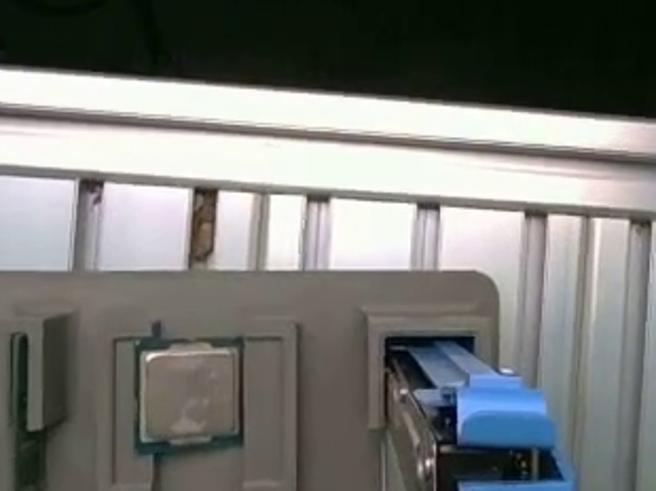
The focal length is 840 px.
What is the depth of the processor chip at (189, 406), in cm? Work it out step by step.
True span: about 3.6 cm
Opposite edges: (189, 341), (189, 447)
Span in the image = 447 - 341 = 106 px
Distance = focal length * true span / span in the image = 840 * 3.6 / 106 = 28.5 cm
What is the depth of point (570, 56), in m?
1.192
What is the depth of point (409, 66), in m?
1.166
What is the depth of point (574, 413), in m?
0.312
